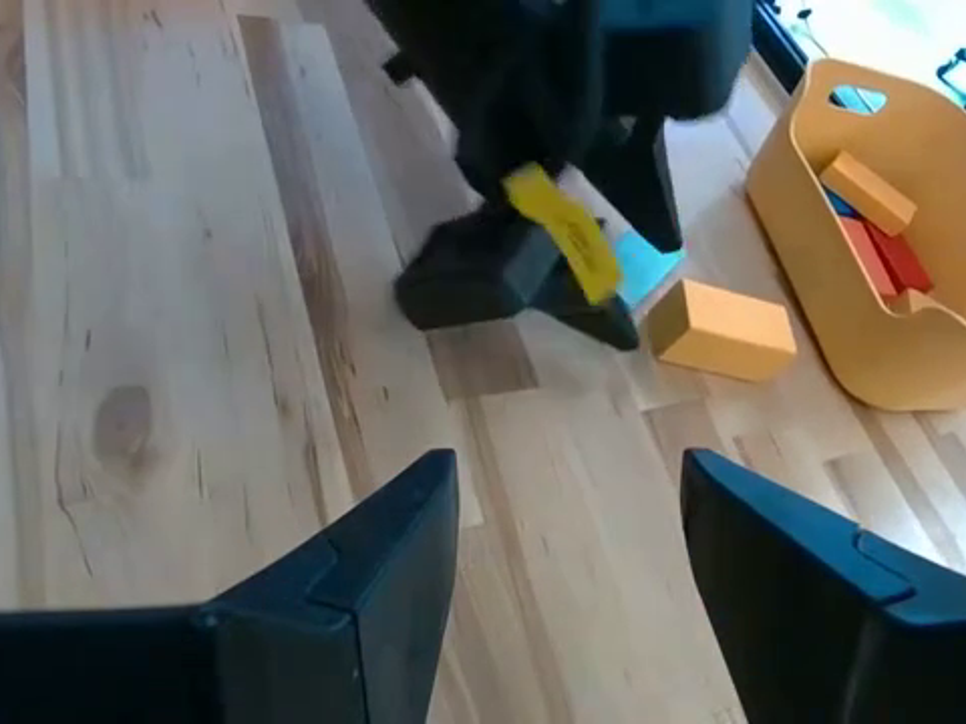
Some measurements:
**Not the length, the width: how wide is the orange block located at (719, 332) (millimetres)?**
38 mm

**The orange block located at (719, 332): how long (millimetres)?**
70 mm

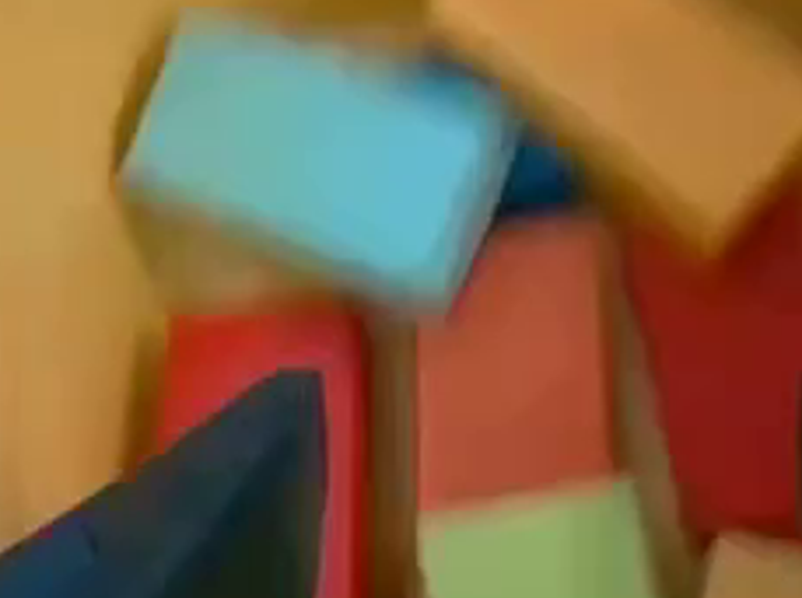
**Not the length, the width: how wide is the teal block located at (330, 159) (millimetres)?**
31 mm

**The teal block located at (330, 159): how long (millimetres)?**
56 mm

